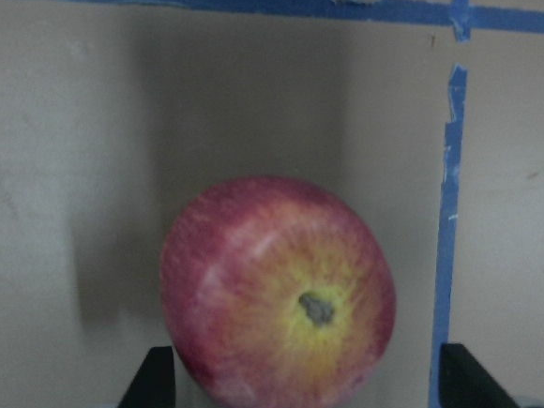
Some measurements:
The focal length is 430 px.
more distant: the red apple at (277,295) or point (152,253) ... point (152,253)
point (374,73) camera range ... 18.3cm
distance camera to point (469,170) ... 20.7cm
